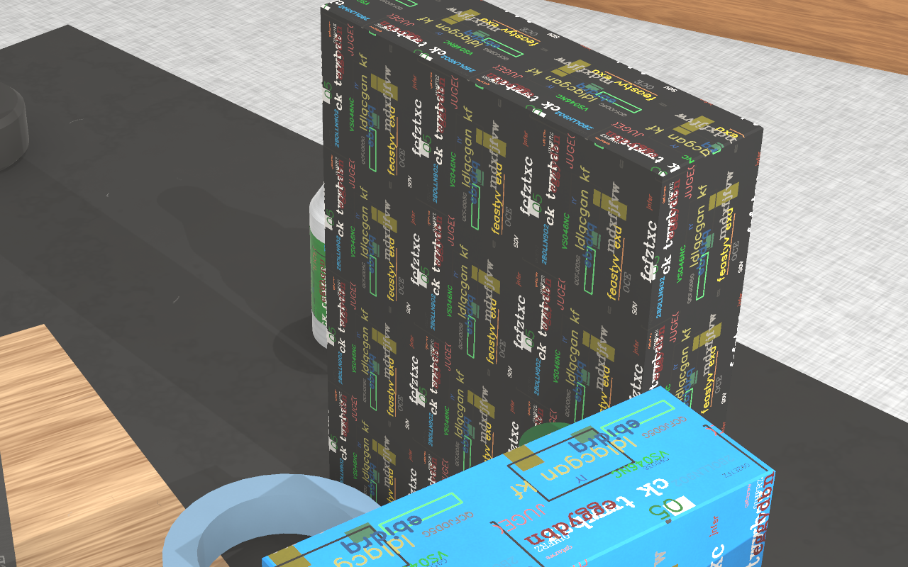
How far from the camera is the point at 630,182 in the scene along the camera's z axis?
64.3 cm

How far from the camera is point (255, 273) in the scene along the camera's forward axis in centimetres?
105.2

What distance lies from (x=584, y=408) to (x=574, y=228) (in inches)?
3.10

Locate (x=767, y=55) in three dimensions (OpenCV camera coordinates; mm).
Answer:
(514, -375, 2939)

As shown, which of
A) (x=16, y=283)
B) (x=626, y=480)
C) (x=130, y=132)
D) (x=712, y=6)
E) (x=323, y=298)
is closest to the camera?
(x=626, y=480)

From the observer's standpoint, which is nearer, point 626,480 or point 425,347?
point 626,480

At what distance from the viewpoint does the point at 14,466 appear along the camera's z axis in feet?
2.938

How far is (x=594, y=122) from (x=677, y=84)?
2.217 metres

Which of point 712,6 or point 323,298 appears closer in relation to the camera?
point 323,298

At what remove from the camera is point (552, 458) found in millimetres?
600

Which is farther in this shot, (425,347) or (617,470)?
(425,347)

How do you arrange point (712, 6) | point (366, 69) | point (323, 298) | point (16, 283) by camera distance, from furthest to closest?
point (712, 6) → point (16, 283) → point (323, 298) → point (366, 69)

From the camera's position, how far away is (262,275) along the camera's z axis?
3.447 ft

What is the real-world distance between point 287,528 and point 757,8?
2240 mm

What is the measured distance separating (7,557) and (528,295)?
0.854 ft

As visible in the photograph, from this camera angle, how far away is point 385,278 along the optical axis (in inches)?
30.76

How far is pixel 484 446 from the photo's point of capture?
77.1 cm

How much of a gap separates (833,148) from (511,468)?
85.17 inches

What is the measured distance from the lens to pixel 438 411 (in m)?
0.788

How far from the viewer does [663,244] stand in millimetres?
648

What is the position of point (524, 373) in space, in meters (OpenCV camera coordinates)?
(0.029, 0.037, 0.731)

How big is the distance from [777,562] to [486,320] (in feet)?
0.700

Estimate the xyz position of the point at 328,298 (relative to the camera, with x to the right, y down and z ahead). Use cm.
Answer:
(-5.8, 0.7, 82.2)
